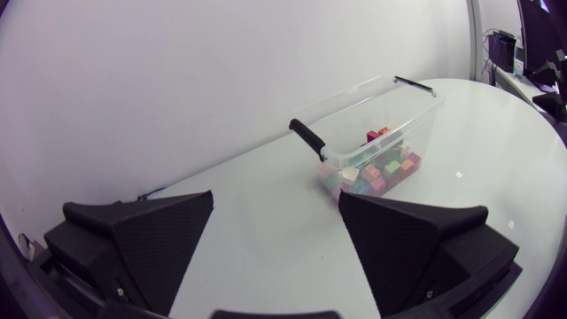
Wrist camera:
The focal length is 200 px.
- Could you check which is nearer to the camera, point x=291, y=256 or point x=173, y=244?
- point x=173, y=244
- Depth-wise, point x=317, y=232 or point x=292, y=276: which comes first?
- point x=292, y=276
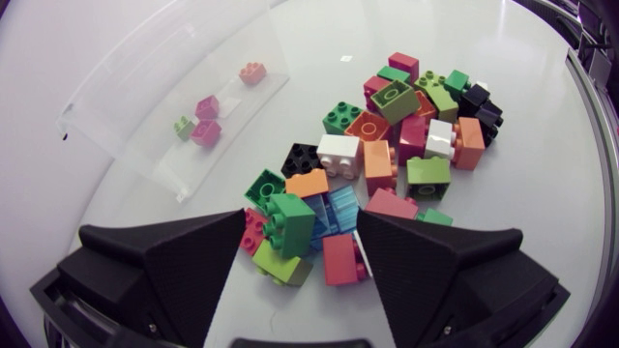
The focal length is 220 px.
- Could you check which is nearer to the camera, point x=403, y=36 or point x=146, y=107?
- point x=146, y=107
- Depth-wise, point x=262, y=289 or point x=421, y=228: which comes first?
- point x=421, y=228
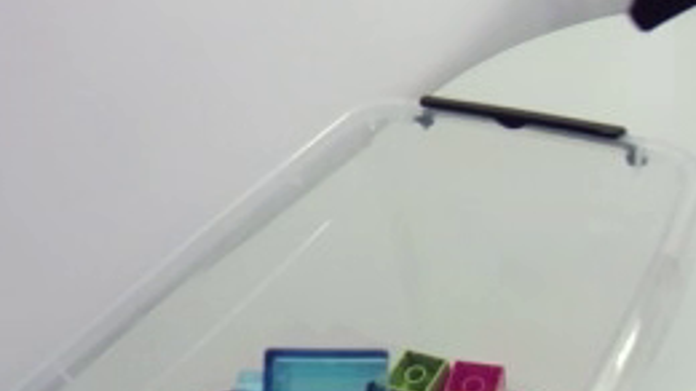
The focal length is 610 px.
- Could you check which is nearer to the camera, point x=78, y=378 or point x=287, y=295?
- point x=287, y=295
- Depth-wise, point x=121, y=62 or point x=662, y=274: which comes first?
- point x=662, y=274
